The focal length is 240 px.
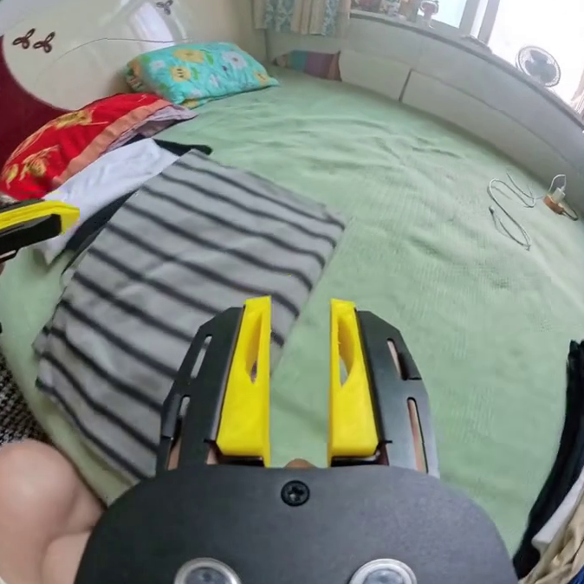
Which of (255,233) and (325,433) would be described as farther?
(255,233)

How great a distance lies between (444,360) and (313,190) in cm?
28.9

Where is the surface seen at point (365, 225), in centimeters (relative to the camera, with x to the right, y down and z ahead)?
(9.8, -9.0, 31.0)

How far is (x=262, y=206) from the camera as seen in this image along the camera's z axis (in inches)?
11.29

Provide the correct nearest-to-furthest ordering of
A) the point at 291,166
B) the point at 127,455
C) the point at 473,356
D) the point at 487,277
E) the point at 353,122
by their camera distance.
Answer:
the point at 127,455 → the point at 473,356 → the point at 487,277 → the point at 291,166 → the point at 353,122

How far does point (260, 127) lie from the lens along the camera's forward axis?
49.4 cm

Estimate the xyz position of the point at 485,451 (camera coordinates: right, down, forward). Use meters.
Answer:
(0.189, 0.155, 0.154)

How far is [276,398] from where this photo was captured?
0.200 metres

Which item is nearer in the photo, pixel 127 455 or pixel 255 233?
pixel 127 455

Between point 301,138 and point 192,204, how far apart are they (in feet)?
1.077

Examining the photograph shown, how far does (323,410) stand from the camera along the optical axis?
7.60 inches

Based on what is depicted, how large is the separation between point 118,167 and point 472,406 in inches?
24.81

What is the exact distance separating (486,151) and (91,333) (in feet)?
4.047

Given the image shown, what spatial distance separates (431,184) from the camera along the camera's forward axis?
0.414 m

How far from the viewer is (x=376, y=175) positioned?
39.2 centimetres

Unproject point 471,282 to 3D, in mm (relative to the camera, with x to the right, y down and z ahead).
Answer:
(242, -17, 271)

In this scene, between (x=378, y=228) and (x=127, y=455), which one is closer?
(x=127, y=455)

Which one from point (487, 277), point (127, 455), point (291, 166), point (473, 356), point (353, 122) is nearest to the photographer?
point (127, 455)

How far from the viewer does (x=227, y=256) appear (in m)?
0.239

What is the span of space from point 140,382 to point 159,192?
0.703ft

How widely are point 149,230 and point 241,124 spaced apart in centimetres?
44.3

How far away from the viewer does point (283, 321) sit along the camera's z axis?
222 mm

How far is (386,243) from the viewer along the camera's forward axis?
0.968 ft
